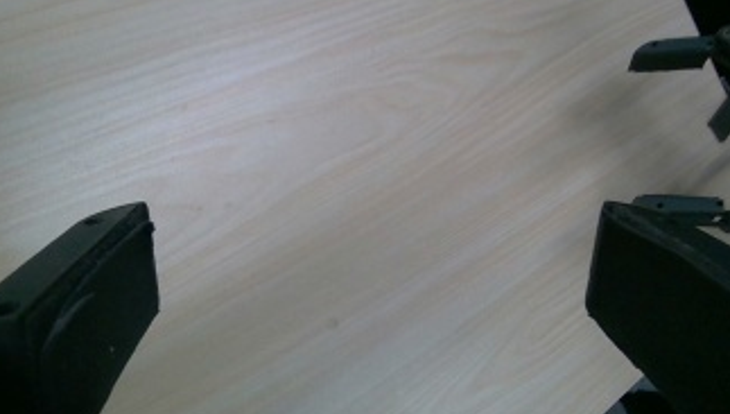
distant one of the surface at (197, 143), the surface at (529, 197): The surface at (529, 197)
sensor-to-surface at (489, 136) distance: 326 mm
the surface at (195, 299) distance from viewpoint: 240 mm
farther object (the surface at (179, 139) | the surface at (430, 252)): The surface at (430, 252)
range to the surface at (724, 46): 298 mm
